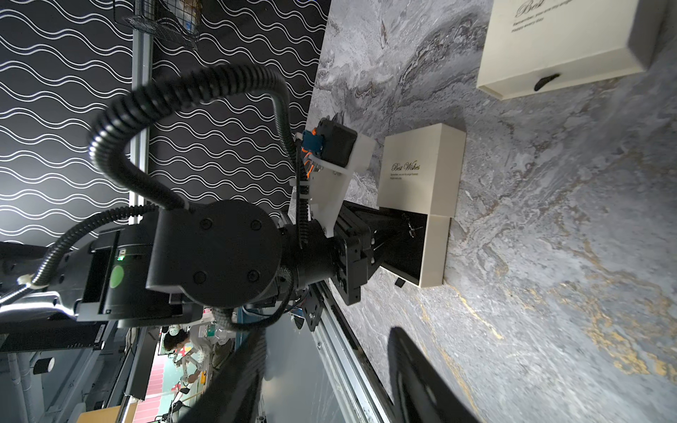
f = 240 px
- pixel (605, 280) or pixel (378, 398) farther away: Pixel (378, 398).
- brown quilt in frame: Nope.
